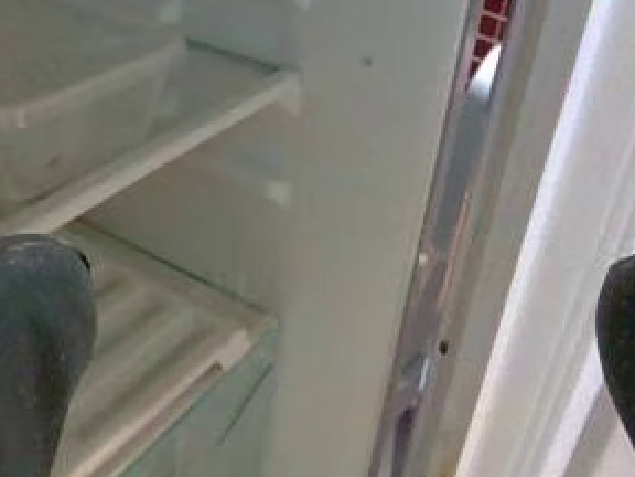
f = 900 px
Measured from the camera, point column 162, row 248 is 64cm away.
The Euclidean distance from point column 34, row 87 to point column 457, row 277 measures 27cm.
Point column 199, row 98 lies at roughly 48cm from the camera.
